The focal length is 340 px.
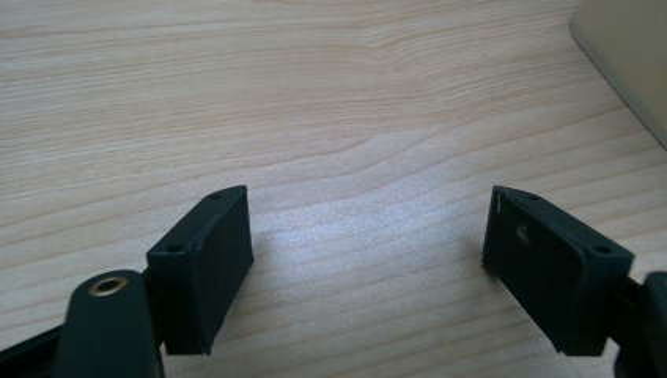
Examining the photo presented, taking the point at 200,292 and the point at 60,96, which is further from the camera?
the point at 60,96

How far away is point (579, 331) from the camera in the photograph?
65 millimetres

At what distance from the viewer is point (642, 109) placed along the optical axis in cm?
12.9

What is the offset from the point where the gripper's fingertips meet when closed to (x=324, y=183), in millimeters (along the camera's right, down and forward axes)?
(-13, -8, 5)

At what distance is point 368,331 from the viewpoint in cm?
9.6

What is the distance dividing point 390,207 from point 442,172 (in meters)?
0.02

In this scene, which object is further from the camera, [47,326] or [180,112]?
[180,112]

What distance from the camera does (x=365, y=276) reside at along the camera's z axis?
10.3 centimetres

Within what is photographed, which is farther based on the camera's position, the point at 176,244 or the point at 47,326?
the point at 47,326

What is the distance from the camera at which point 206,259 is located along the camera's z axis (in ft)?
0.22

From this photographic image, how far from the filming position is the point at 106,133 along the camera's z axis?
0.13 meters

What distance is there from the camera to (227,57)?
0.15 meters

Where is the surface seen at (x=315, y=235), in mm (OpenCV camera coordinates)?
(-5, 15, 109)

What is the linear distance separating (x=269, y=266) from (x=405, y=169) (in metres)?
0.06

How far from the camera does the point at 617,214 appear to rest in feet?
0.37

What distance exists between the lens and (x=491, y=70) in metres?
0.14

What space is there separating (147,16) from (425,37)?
131 mm

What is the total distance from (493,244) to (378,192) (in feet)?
0.13

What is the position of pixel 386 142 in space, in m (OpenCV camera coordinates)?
(0.020, -0.017, 0.126)

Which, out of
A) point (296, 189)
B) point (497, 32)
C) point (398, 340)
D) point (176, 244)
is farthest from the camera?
point (497, 32)

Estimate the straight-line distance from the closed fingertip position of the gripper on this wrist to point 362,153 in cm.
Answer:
2.2

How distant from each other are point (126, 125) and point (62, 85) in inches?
1.49

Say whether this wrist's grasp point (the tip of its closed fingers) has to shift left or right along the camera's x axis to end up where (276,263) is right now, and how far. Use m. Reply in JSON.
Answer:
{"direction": "left", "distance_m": 0.028}

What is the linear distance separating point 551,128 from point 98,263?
16.5 cm

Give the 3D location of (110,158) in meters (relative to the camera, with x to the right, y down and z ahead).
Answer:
(-0.079, -0.011, 0.121)

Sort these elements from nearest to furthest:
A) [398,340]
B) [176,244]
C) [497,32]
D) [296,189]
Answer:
1. [176,244]
2. [398,340]
3. [296,189]
4. [497,32]

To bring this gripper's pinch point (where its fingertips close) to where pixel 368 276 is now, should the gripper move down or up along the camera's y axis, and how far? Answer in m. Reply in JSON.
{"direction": "down", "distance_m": 0.020}
